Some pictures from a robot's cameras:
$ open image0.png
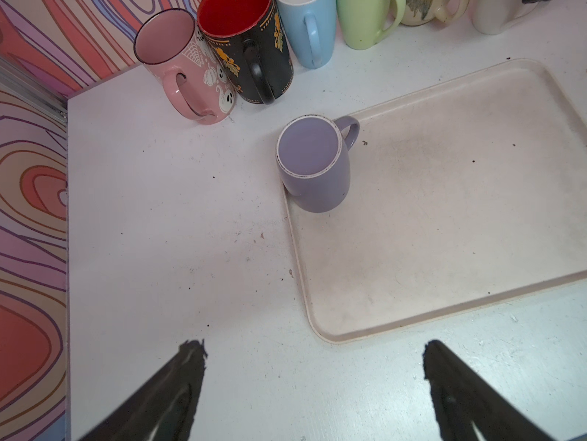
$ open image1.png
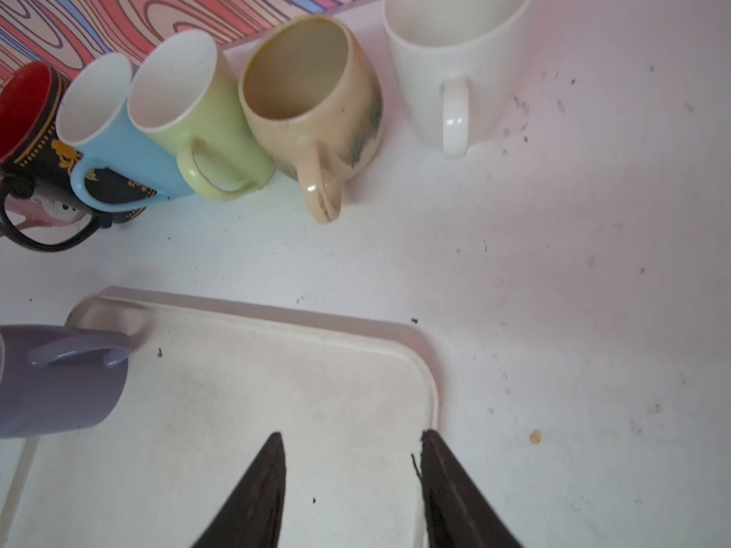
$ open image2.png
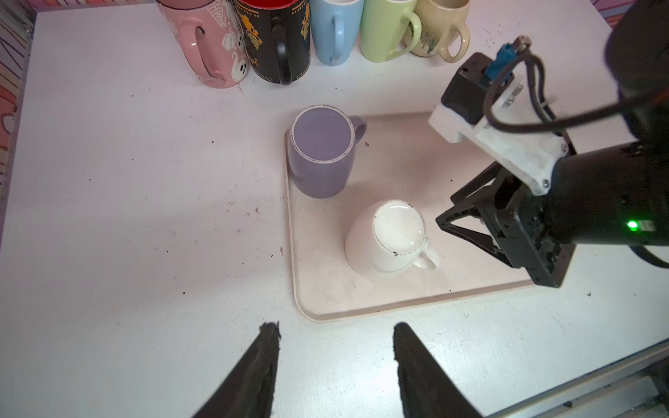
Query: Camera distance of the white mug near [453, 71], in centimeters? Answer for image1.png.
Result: 16.5 cm
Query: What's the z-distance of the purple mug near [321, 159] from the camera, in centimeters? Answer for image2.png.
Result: 25.7 cm
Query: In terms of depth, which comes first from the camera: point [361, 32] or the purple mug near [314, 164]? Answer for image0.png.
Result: the purple mug near [314, 164]
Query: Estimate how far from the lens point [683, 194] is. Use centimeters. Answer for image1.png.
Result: 20.4 cm
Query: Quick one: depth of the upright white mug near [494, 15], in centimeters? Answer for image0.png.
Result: 32.2 cm
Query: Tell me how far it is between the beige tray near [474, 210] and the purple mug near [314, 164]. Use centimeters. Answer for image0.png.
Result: 20.4 cm
